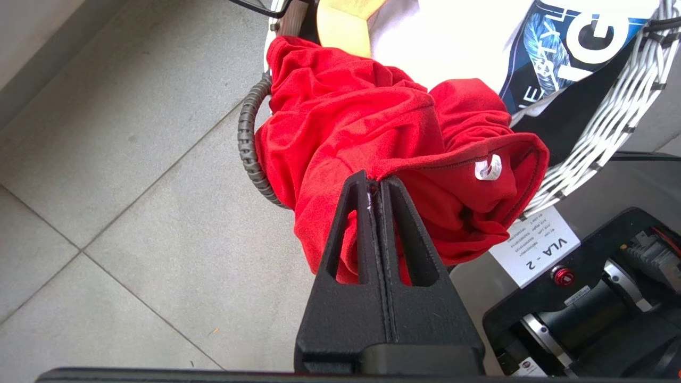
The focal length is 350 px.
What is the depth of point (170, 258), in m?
0.705
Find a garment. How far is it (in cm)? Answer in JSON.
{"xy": [358, 120], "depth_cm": 21.6}
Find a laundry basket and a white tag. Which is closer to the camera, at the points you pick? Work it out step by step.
Laundry basket: at (639, 85), depth ≈ 32.0 cm
White tag: at (542, 241), depth ≈ 44.7 cm
Compare the depths: 32.0 < 44.7
Closer: laundry basket
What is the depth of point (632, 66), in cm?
32.7
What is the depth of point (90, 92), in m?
0.602
